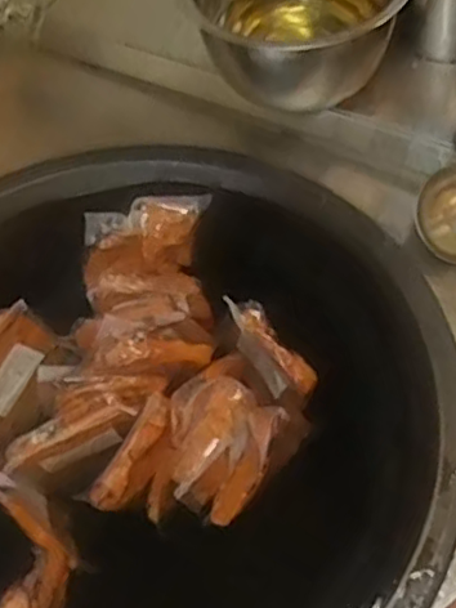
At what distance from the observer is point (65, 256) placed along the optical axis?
1050 millimetres

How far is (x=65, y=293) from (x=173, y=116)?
1.062 feet

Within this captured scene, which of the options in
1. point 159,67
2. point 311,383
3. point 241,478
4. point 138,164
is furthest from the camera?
point 159,67

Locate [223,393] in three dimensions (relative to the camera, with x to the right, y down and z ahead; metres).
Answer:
(-0.005, 0.098, 0.822)

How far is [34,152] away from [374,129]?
56.8 cm

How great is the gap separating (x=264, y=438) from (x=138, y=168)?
408mm

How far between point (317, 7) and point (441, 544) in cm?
76.3

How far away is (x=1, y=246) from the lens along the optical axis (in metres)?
1.03

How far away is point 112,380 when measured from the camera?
33.81 inches

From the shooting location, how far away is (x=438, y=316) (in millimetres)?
869

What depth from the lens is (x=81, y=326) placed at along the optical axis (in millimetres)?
930

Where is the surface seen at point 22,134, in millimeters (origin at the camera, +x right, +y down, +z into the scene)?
(-329, -270, 1253)

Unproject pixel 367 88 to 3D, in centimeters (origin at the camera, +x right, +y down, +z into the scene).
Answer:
(19.3, -29.6, 105.1)

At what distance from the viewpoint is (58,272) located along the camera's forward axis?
105.8cm

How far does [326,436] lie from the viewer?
910 millimetres

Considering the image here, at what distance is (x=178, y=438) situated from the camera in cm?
82.0

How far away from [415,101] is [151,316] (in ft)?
1.54

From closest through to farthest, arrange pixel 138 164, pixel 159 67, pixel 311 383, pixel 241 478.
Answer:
pixel 241 478 < pixel 311 383 < pixel 138 164 < pixel 159 67

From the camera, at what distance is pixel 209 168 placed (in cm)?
98.8

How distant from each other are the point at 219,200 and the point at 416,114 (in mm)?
291

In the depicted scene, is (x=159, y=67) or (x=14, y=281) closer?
(x=14, y=281)

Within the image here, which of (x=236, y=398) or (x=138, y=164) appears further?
(x=138, y=164)

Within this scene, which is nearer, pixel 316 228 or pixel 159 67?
pixel 316 228
